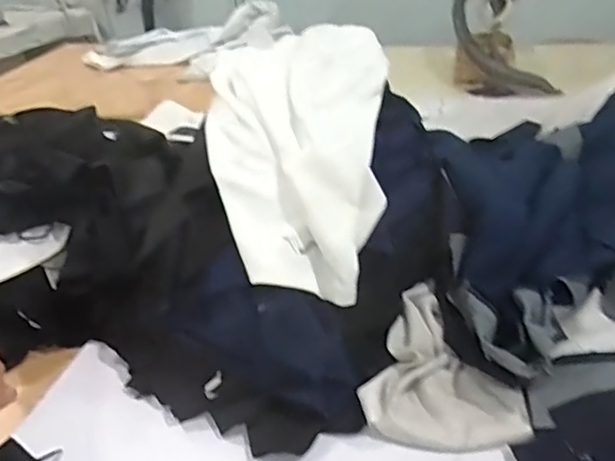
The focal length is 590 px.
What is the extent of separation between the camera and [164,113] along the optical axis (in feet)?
5.405

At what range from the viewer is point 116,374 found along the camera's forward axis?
0.818 m

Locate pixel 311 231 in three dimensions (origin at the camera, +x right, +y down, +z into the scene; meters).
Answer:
(0.004, 0.001, 0.710)

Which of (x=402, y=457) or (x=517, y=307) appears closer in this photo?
(x=402, y=457)

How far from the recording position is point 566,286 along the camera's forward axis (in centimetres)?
80.9

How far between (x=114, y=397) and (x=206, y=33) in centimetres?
176.2

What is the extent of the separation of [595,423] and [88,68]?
2142 mm

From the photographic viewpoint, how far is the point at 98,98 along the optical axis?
199.1 centimetres

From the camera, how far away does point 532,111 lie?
148.6 centimetres

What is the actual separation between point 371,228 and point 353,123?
0.137 m

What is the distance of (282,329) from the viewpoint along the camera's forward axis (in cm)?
71.1

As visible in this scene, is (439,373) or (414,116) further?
(414,116)

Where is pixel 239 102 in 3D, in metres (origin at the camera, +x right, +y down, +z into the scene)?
(-0.095, -0.177, 0.804)

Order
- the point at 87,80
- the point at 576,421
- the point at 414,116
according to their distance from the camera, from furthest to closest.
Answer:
the point at 87,80, the point at 414,116, the point at 576,421

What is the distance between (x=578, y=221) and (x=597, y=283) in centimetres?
9.8

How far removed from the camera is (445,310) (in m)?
0.805

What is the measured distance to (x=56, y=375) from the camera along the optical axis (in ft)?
2.838

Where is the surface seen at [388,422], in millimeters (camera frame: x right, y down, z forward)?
(94, 224, 704)

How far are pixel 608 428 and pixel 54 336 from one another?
0.755 meters

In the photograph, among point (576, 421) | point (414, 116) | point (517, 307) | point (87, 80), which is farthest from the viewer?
point (87, 80)

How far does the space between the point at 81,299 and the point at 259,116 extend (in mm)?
370

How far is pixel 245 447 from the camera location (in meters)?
0.711
